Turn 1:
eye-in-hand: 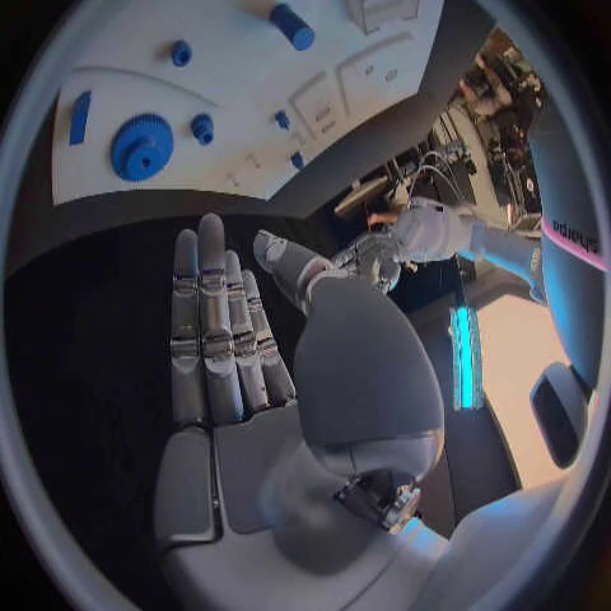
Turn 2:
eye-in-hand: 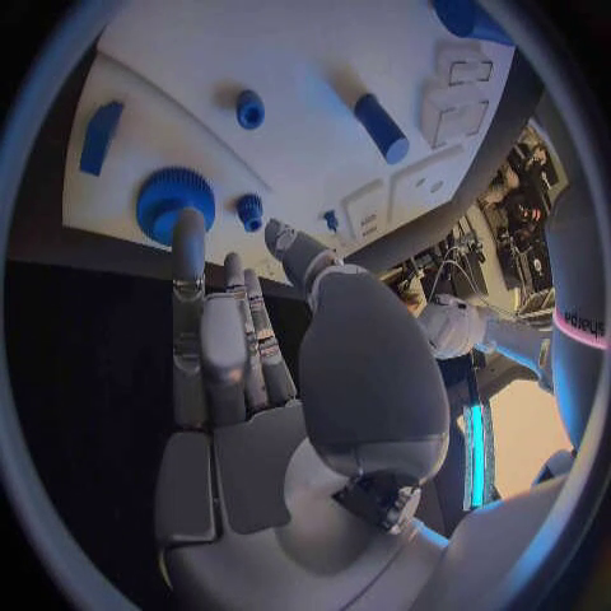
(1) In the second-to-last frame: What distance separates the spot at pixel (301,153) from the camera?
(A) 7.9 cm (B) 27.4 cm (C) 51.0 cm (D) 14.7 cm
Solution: (B) 27.4 cm
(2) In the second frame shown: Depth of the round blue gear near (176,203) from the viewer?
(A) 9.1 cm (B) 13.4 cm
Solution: (A) 9.1 cm
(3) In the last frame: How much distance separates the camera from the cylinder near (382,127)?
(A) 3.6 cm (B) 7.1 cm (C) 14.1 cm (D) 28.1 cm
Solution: (B) 7.1 cm
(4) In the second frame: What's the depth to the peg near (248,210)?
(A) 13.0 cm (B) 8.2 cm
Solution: (A) 13.0 cm
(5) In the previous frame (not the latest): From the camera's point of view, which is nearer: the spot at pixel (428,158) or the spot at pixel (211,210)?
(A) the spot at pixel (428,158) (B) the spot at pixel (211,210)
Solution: (B) the spot at pixel (211,210)
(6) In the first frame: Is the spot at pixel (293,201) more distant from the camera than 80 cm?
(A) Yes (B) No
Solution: (B) No
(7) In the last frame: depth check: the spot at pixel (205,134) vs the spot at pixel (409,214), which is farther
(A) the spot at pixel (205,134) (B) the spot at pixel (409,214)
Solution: (B) the spot at pixel (409,214)
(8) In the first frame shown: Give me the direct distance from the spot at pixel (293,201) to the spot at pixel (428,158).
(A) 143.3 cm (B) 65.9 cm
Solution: (B) 65.9 cm
